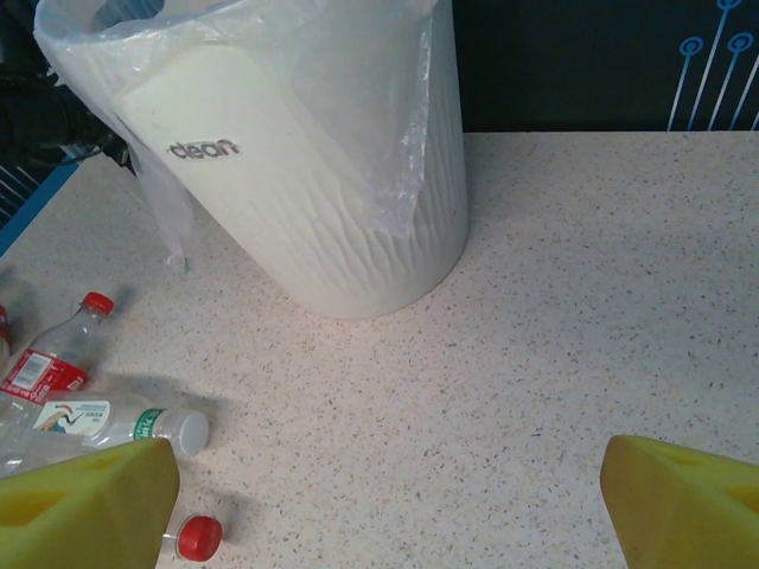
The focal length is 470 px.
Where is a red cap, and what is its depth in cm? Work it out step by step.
Pixel: (199, 537)
Endpoints: (176, 538), (222, 538)
Size in the image = 222 - 176 = 46 px
Actual size ≈ 3.3 cm
Depth = focal length * actual size / size in the image = 470 * 3.3 / 46 = 33.7 cm
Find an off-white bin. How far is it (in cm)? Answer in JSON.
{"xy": [321, 191], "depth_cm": 29.4}
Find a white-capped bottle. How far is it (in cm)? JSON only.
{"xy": [120, 420], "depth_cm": 39.9}
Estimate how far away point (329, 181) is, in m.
0.29
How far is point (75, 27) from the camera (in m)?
0.29
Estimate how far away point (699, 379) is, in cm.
34.3
